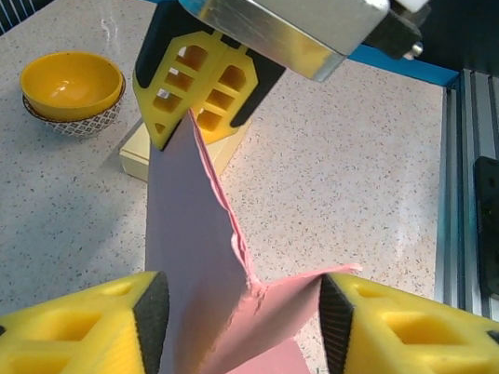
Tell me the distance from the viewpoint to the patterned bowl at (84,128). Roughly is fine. about 42 cm
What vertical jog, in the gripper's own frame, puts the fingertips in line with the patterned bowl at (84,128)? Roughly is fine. down: 9 cm
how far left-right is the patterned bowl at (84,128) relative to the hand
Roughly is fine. left: 19 cm
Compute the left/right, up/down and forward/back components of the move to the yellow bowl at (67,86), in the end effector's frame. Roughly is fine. left: 23 cm / down: 6 cm / forward: 38 cm
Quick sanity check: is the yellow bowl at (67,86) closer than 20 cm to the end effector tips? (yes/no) no
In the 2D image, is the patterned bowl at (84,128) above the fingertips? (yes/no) yes
